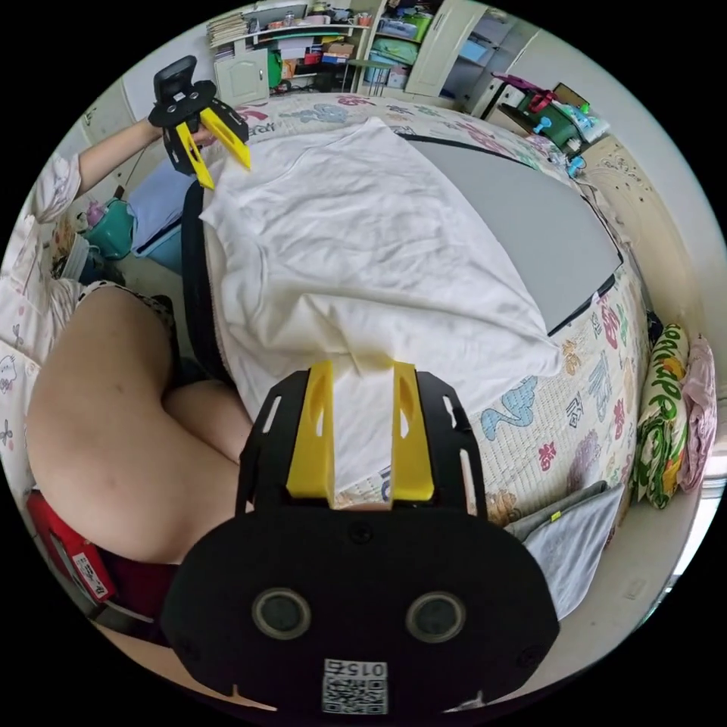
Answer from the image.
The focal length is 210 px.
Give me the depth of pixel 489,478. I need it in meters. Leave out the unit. 0.258
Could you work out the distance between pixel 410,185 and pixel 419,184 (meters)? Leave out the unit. 0.018
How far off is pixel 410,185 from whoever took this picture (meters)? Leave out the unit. 0.265
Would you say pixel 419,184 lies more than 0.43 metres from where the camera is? no
